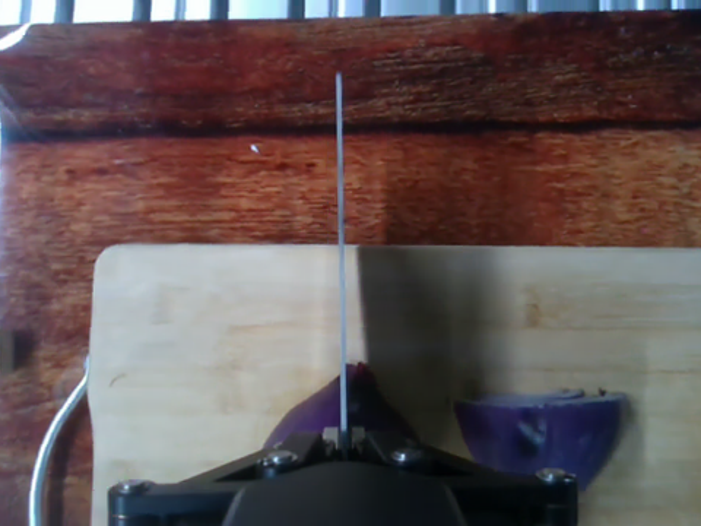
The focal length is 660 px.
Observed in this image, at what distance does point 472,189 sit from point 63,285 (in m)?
0.207

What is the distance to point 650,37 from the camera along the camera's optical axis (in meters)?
0.346

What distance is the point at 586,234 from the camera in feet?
1.087

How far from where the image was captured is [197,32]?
1.117 ft

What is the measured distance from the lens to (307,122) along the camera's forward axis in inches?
13.25

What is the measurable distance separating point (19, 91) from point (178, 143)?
84 millimetres

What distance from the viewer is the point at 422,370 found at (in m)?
0.304

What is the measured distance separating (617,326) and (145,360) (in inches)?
8.61

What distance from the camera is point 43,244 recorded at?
325 millimetres

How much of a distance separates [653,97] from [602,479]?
0.193 metres

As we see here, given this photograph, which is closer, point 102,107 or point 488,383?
point 488,383

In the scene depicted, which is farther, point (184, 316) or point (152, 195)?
point (152, 195)

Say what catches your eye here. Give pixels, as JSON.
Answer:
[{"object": "onions", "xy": [322, 414]}]

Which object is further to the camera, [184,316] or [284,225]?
[284,225]

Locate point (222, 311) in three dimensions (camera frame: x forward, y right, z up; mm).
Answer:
(306, -59, -23)

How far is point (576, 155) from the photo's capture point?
0.336m

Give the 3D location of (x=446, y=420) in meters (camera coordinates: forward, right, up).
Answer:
(0.302, 0.044, -0.072)

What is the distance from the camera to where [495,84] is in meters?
0.341
